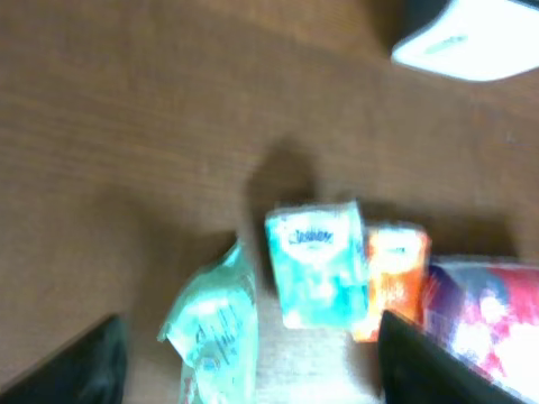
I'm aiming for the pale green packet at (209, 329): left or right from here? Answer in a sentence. For alignment with the pale green packet at (209, 329), the direction of travel is left.
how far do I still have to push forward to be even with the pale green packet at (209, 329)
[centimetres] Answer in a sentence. Measured along the approach axis, the fingertips are short of the pale green packet at (209, 329) by 6.8 cm.
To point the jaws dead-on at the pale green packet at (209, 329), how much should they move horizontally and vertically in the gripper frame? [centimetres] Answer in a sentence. The gripper should go 2.2 cm to the left and 6.8 cm down.
